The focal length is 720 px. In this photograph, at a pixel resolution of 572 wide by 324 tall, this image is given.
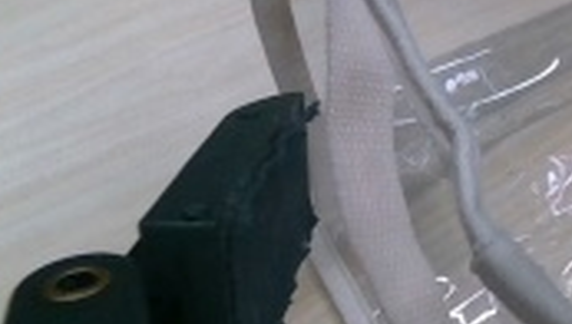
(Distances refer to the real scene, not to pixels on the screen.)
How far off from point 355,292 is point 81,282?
215 mm

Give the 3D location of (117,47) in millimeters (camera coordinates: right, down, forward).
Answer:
(-65, -46, 303)

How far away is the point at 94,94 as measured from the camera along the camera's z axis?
29.7 centimetres

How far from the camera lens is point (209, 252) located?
73 mm

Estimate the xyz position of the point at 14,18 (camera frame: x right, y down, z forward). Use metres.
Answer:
(-0.103, -0.057, 0.303)

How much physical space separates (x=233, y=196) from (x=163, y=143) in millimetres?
220

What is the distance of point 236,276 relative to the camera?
0.247 feet

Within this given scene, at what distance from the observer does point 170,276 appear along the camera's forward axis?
7.5 centimetres

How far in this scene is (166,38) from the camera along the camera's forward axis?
0.31 meters

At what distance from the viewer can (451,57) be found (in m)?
0.32

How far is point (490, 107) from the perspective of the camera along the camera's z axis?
1.025ft

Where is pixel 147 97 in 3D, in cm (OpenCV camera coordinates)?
(-5.2, -2.6, 29.8)

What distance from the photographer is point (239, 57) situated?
0.31 meters

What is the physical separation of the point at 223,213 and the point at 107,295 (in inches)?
0.50

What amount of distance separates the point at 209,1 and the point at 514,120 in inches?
5.61

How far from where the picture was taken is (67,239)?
279mm
